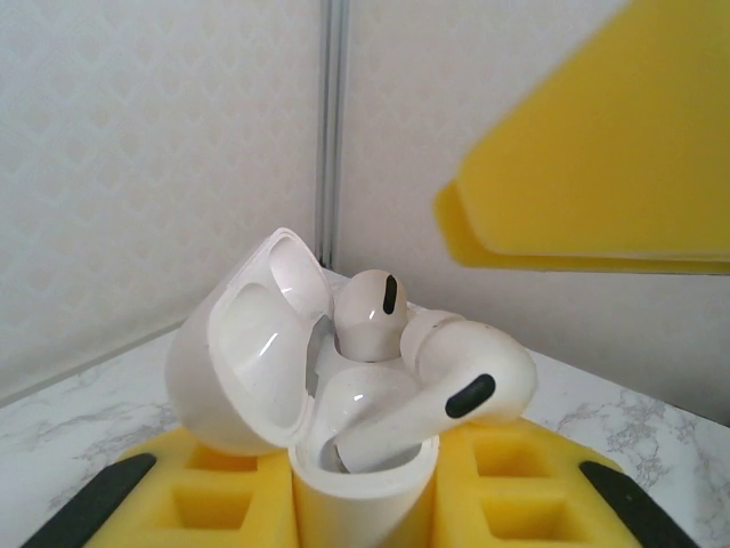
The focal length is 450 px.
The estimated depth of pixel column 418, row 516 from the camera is 65 millimeters.
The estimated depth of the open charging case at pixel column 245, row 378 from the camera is 67 millimeters.
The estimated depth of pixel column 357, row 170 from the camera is 847 millimeters.
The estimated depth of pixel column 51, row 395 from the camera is 513 millimeters.
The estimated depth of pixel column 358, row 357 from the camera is 92 millimeters.
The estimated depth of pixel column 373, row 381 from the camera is 82 millimeters.
